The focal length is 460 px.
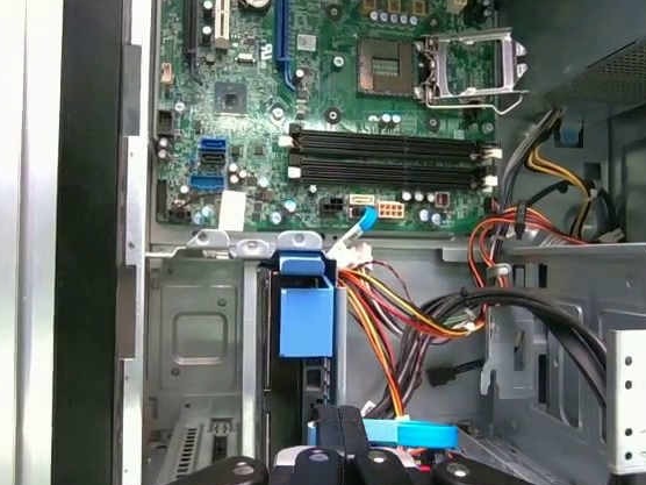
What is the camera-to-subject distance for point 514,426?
1.054 ft

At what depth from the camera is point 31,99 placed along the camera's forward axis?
0.305 meters

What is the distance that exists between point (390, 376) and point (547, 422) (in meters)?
0.109

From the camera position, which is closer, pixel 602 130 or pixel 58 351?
pixel 58 351

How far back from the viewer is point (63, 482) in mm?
142

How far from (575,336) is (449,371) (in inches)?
4.49

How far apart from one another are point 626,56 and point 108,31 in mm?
263

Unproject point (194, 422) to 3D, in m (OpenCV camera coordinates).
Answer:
(-0.086, 0.121, 0.303)

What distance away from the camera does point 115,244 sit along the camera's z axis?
149 mm

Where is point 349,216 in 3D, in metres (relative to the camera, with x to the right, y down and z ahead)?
(0.018, -0.018, 0.322)

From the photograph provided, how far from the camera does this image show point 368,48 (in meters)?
0.330

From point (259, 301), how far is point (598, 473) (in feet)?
0.688

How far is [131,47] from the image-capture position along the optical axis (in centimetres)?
15.5

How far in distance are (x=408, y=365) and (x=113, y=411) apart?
180mm

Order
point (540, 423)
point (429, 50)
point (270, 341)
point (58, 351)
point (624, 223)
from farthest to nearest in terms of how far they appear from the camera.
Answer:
point (624, 223) → point (429, 50) → point (540, 423) → point (270, 341) → point (58, 351)

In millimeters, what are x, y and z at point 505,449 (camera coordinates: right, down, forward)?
(126, 143, 316)

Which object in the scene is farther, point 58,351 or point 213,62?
point 213,62

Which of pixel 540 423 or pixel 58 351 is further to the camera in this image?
pixel 540 423

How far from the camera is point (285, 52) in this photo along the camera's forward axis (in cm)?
31.1

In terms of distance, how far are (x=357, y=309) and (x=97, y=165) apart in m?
0.168

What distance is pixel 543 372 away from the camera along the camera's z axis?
35.2 cm

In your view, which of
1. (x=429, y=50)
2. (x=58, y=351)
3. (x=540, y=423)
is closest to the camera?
(x=58, y=351)

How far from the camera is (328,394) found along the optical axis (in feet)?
0.605
